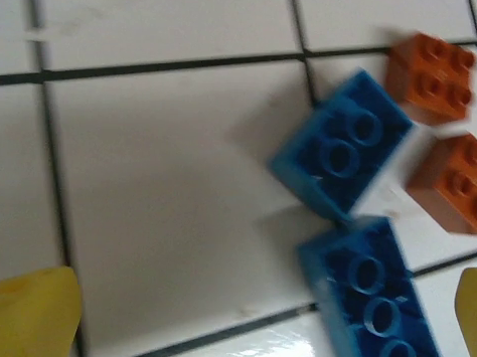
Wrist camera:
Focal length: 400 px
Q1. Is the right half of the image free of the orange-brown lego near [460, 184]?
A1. No

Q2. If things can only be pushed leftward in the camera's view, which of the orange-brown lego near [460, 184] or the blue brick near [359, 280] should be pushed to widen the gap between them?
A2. The blue brick

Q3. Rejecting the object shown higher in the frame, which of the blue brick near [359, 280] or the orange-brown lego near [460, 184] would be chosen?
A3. The blue brick

